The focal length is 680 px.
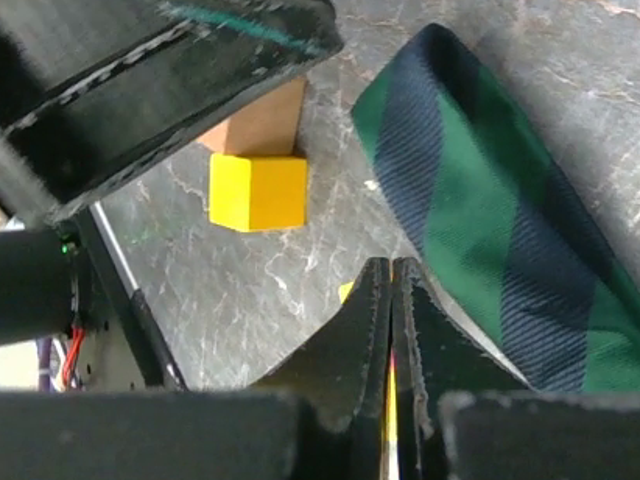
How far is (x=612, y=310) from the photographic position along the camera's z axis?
0.144 meters

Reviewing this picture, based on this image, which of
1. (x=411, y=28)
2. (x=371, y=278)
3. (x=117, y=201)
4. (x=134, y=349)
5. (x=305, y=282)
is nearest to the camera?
(x=371, y=278)

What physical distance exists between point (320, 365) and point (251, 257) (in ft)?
0.640

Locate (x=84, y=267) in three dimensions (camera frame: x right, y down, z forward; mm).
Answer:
(-127, 14, 388)

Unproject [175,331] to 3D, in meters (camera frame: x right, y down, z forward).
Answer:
(-0.069, 0.043, 0.339)

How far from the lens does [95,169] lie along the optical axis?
0.171m

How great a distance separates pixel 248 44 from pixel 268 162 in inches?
2.93

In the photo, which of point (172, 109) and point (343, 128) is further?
point (343, 128)

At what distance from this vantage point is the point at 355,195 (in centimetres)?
22.7

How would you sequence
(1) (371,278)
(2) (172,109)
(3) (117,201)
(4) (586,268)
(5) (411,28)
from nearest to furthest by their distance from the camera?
(1) (371,278) → (4) (586,268) → (2) (172,109) → (5) (411,28) → (3) (117,201)

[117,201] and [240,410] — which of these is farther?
[117,201]

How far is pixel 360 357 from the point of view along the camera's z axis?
90mm

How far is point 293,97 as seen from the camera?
24.1cm

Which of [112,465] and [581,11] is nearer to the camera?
[112,465]

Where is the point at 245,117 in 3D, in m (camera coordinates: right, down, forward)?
(-0.025, -0.042, 0.233)

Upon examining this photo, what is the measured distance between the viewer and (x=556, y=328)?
0.148 m

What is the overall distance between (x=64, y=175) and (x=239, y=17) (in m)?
0.056

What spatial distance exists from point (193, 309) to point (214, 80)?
0.173m

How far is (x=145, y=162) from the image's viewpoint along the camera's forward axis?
0.561 feet

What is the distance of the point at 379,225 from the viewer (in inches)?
8.64

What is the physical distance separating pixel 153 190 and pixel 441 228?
0.213 meters

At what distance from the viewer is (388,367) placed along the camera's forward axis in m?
0.089

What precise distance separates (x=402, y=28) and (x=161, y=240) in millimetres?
186
